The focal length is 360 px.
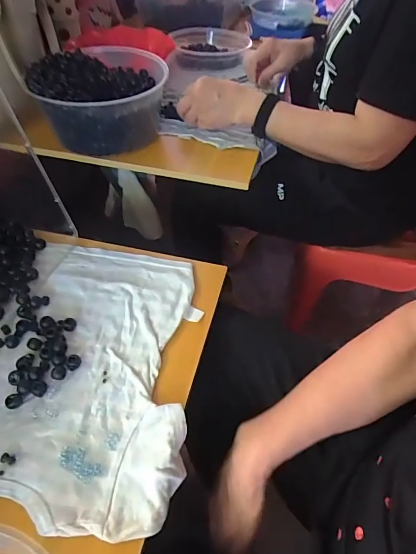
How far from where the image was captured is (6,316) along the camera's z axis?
436 millimetres

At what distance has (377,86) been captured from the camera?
0.549m

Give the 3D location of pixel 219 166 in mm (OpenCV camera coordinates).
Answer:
(18, -183, 598)

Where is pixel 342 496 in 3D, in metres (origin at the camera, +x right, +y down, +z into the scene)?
(0.132, 0.216, 0.355)

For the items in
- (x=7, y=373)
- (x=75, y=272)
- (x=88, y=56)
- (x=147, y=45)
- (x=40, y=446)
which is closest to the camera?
(x=40, y=446)

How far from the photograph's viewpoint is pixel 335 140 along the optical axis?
544 mm

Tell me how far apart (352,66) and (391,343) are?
16.89 inches

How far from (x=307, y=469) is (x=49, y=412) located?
29.0 cm

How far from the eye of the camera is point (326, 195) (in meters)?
0.664

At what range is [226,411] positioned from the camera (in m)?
0.474

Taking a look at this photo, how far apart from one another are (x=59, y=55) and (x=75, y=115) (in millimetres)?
178

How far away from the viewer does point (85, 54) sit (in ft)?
2.128

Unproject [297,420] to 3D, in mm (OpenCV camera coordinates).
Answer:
(90, 146, 366)

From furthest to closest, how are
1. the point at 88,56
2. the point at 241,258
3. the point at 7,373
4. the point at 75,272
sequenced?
the point at 241,258 → the point at 88,56 → the point at 75,272 → the point at 7,373

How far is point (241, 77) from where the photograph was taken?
82.8 centimetres

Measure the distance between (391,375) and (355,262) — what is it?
46.2 centimetres

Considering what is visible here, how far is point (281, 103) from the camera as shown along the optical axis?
22.53 inches

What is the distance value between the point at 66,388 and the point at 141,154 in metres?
0.385

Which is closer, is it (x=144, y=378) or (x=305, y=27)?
(x=144, y=378)

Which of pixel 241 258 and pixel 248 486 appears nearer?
pixel 248 486

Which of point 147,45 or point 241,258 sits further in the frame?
point 241,258

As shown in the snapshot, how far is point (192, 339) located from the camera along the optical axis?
430 mm

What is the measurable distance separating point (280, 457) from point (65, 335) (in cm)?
27.3
